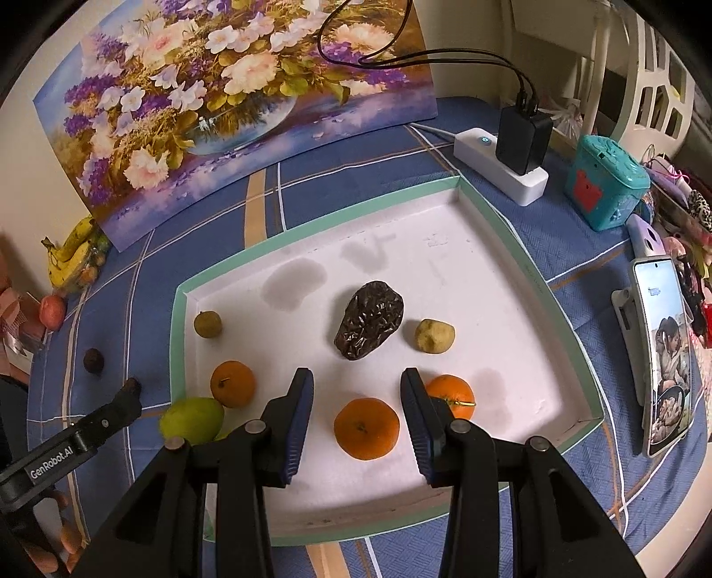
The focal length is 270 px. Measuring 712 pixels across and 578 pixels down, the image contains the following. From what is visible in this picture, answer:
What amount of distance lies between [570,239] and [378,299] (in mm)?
210

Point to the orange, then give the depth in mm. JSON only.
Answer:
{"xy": [366, 427], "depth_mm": 140}

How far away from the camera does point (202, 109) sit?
9.87 inches

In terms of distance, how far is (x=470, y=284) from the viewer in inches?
7.87

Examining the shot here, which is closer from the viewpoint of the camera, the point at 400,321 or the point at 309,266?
the point at 400,321

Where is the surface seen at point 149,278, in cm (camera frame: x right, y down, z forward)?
(-27.4, -3.6, 28.8)

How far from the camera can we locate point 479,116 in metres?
0.33

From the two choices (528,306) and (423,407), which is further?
(528,306)

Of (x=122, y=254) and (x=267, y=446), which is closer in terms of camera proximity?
(x=267, y=446)

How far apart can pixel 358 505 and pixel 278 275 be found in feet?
0.65

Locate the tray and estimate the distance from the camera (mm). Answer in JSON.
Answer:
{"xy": [525, 266], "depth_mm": 175}

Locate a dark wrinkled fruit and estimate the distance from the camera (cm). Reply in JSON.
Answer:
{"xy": [369, 325], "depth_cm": 17.6}

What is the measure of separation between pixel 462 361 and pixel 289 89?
370 mm

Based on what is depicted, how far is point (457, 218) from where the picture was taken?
9.05 inches

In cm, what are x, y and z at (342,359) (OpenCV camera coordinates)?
(-0.9, 4.0, 19.4)

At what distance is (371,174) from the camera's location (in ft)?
0.94

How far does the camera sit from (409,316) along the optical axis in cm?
19.8

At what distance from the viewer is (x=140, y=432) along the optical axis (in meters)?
0.20

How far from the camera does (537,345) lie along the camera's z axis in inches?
6.61

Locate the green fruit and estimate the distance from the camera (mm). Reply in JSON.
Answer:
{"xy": [192, 420], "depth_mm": 149}

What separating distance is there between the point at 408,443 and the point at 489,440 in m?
0.11
